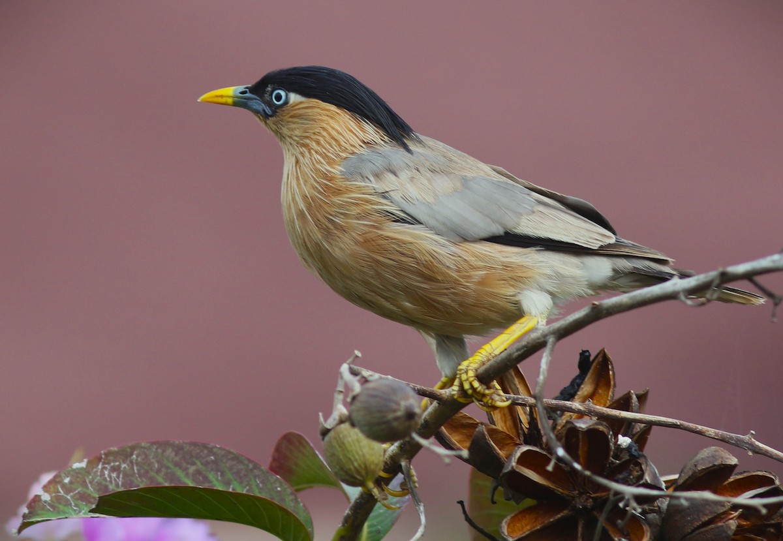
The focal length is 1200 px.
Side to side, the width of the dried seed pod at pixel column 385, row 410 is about 22 mm.
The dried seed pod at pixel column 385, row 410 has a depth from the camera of 407 mm.
